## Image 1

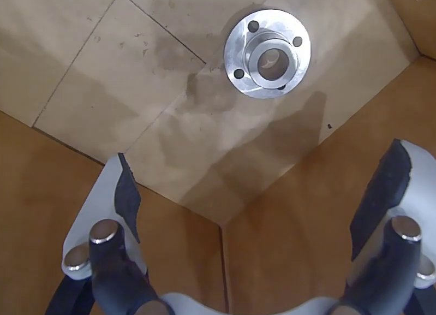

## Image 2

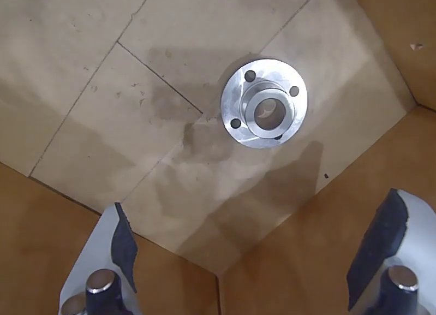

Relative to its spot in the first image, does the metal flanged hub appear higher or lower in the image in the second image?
lower
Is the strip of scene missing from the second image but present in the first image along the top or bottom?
bottom
